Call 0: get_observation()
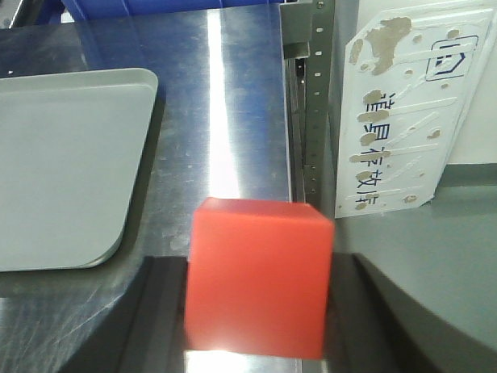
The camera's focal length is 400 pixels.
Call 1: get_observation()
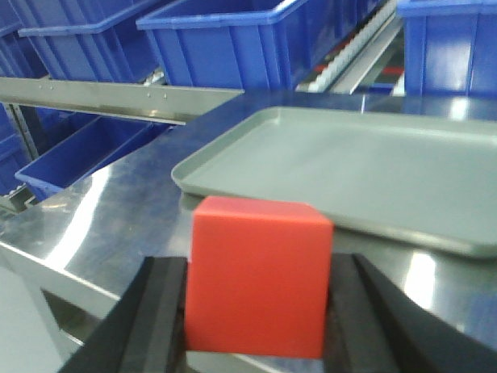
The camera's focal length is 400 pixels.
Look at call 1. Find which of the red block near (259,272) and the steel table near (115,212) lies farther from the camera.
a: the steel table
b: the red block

a

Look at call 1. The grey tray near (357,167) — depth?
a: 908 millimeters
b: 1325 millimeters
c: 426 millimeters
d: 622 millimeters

c

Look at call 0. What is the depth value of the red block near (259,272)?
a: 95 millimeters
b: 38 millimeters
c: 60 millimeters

a

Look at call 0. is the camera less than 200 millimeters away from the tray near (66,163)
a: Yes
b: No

b

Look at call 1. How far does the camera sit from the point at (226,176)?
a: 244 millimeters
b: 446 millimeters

b

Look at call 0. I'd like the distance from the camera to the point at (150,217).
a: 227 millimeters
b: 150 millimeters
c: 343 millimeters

c

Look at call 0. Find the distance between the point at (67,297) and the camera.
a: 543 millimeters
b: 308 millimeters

b

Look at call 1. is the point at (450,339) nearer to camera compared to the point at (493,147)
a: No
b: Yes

b

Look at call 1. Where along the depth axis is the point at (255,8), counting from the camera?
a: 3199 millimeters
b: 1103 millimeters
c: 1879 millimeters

b

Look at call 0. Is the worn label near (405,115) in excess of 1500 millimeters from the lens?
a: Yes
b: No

b

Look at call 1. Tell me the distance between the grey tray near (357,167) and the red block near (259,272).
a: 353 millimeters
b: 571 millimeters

a

